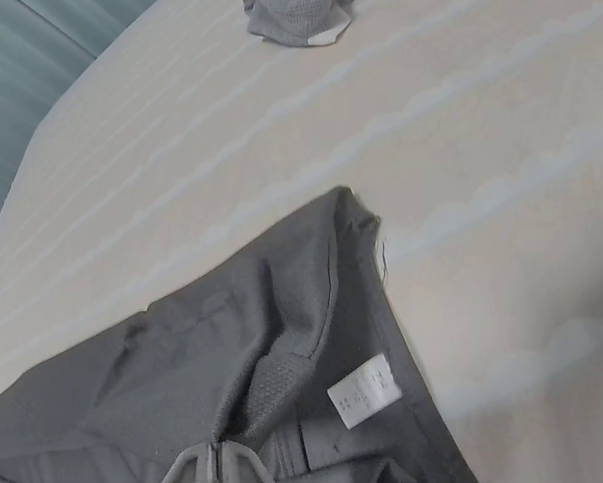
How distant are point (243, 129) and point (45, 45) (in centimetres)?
152.7

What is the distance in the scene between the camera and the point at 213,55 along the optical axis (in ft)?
1.247

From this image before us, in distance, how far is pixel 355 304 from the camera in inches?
6.21

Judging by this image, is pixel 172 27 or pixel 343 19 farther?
pixel 172 27

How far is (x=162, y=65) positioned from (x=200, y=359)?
19.54 inches

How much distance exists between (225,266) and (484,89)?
19.1 centimetres

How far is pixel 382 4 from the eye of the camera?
272mm

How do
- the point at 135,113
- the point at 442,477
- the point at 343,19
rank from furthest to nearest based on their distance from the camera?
the point at 135,113 → the point at 343,19 → the point at 442,477

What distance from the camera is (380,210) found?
0.182 m

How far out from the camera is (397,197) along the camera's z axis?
18.1 cm

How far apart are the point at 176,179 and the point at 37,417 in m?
0.268

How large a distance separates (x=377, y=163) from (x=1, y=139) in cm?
210.6

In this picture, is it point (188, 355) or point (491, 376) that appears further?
point (188, 355)

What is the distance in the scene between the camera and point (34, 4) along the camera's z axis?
2.965 feet

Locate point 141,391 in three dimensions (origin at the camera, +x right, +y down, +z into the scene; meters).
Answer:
(-0.099, 0.096, 0.177)

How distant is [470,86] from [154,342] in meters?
0.261

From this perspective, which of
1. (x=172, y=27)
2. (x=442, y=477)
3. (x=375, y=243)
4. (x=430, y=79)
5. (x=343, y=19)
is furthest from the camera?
(x=172, y=27)

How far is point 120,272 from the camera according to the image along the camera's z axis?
0.268 meters

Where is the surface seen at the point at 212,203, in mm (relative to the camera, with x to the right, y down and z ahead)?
(-68, -30, 248)

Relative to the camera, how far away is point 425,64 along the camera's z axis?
0.215 meters

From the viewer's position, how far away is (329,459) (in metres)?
0.129

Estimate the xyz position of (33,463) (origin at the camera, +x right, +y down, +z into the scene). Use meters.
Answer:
(-0.239, 0.208, 0.192)
